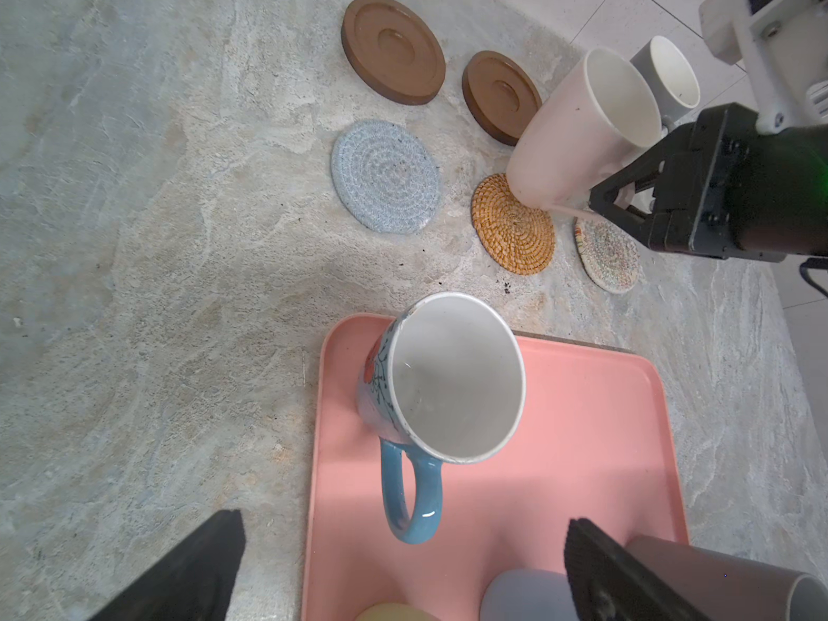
The gap between the jaw tips and the brown wooden disc at (388, 43) is about 41.2 centimetres.
The off-center distance of the salmon-pink tray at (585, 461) from the gripper centerline is 17.7 centimetres right.
To be level with the salmon-pink tray, the gripper must still advance 18.6 centimetres.
